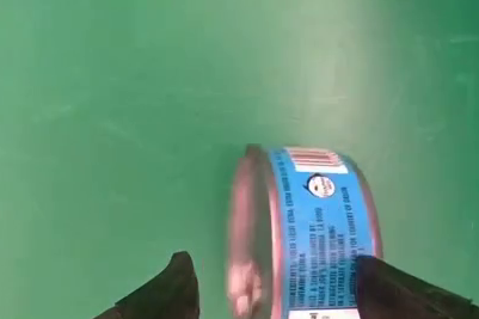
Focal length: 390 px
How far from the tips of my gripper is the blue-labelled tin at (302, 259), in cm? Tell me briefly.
The blue-labelled tin at (302, 259) lies roughly 1.2 centimetres from the fingertips.
